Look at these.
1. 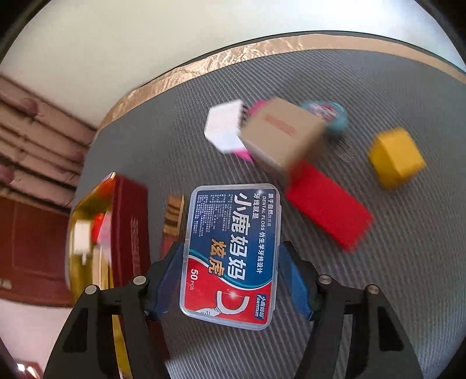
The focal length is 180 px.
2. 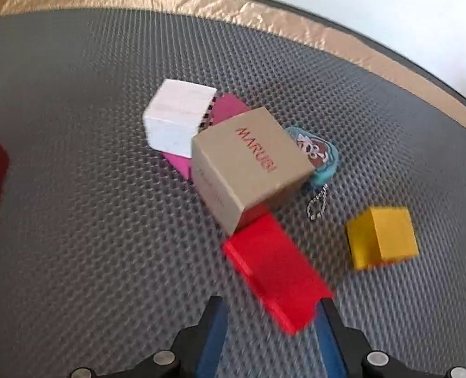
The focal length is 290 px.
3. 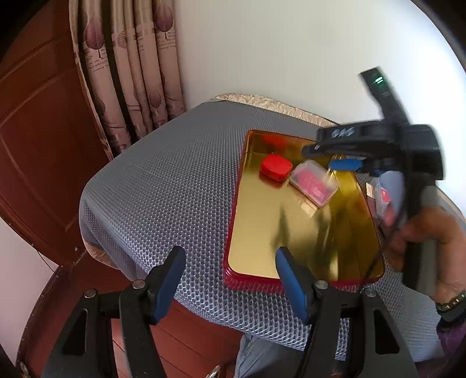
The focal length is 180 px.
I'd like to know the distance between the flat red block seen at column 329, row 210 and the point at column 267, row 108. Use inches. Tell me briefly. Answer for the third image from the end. Somewhere around 3.3 inches.
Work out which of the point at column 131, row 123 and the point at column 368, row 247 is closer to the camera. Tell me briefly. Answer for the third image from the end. The point at column 368, row 247, I think.
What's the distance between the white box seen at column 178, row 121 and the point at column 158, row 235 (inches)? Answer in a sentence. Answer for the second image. It's about 2.4 inches.
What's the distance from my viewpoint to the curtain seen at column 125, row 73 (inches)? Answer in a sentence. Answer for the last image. The curtain seen at column 125, row 73 sits about 17.4 inches away.
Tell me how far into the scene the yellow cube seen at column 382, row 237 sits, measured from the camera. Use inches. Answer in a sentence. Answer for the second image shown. I'd say 5.4 inches.
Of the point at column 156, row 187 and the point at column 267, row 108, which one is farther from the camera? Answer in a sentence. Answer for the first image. I think the point at column 156, row 187.
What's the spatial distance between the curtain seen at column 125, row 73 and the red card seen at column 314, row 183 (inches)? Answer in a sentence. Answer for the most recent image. It comes to 27.4 inches.
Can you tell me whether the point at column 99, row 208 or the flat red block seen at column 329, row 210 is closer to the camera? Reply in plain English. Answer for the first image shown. The flat red block seen at column 329, row 210, by the look of it.
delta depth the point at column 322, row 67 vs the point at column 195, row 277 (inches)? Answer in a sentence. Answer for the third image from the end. The gap is 2.5 inches.
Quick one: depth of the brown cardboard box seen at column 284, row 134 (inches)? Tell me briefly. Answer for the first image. Somewhere near 4.3 inches.
